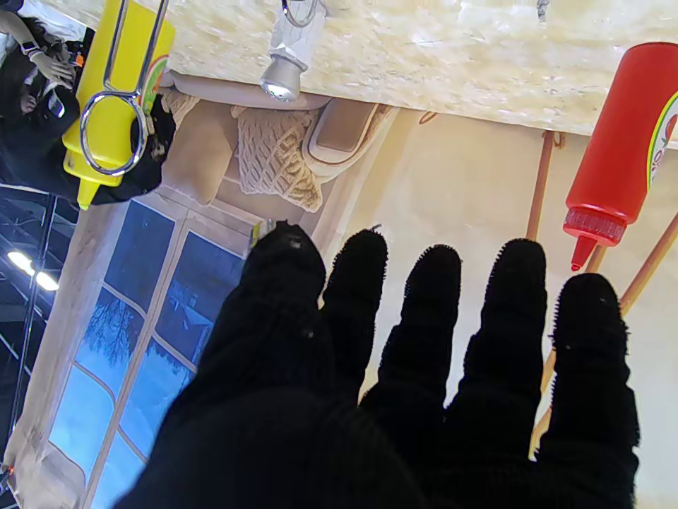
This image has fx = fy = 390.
1. How far back from the lens is the spot at 128,158?
31.0 cm
2. Farther one, the red bottle at pixel 620,142 or the spot at 553,119?
the spot at 553,119
3. how far apart the spot at 575,262 and the red bottle at pixel 620,142
8.7 cm
4. How far back from the lens is the spot at 616,208?
24.4 cm
5. Can you tell if the spot at 147,155 is more than 70 cm away from the camera?
no
6. Tell me which of the spot at 634,42 and the spot at 91,478 is more distant from the lens.
the spot at 91,478
7. Tell me the distance between the camera and the spot at 575,262.
27.0 cm
